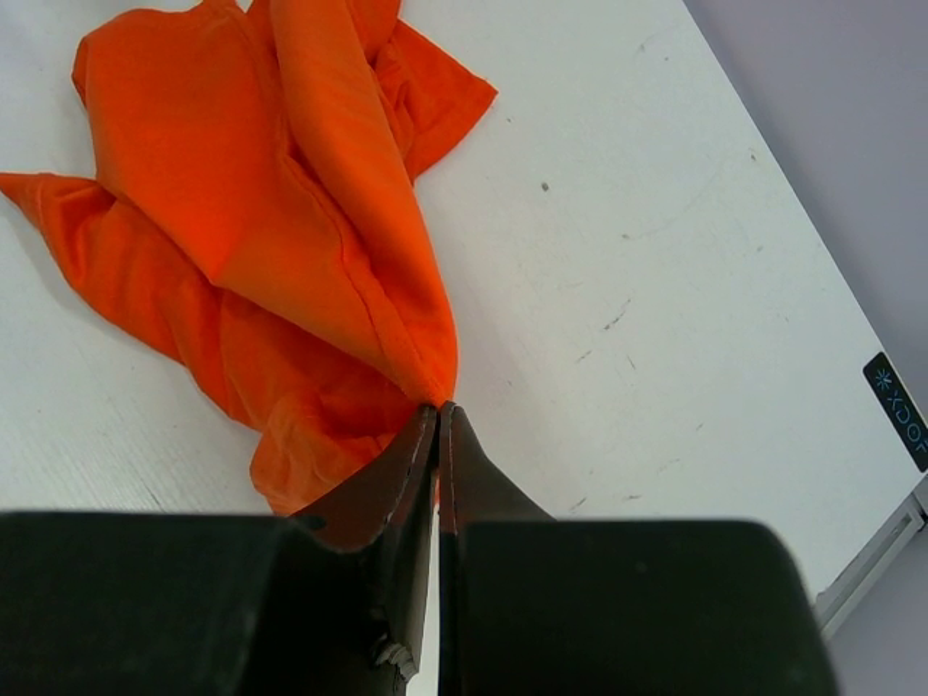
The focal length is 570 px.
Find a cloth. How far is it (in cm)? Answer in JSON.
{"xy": [247, 231], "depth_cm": 28.9}
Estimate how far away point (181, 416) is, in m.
0.33
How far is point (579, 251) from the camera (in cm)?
41.9
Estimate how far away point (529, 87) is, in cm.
42.5
